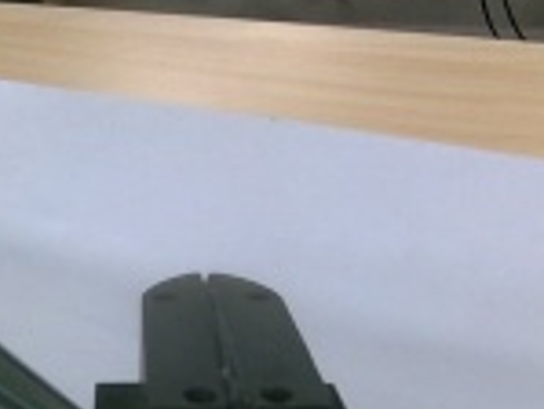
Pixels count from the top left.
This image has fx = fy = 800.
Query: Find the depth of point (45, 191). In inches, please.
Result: 12.1
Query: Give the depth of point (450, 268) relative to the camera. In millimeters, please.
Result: 255
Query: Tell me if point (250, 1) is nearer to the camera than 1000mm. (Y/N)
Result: N
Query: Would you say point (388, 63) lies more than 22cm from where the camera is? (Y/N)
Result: Y
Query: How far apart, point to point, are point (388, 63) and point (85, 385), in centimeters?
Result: 21.9
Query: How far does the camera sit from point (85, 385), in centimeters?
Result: 23.2
